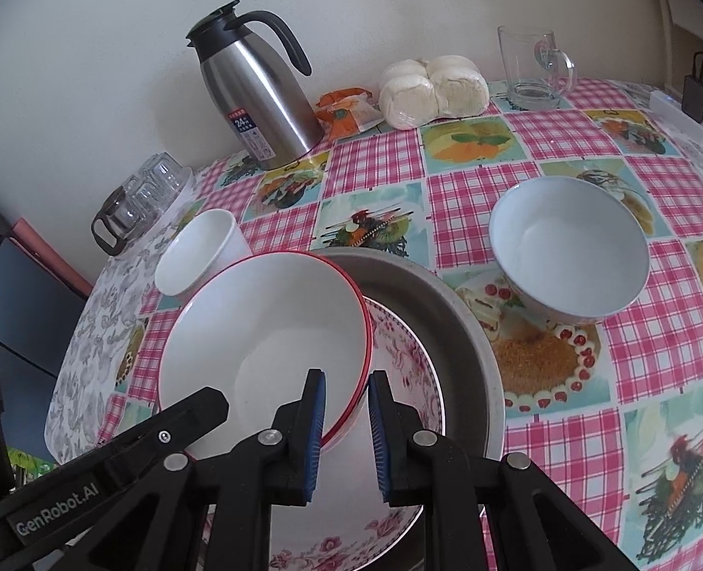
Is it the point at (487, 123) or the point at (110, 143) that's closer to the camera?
the point at (487, 123)

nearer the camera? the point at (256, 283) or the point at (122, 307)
the point at (256, 283)

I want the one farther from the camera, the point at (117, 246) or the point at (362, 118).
the point at (117, 246)

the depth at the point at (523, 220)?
about 7.6 inches

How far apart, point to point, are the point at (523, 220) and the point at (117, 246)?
about 28.5 inches

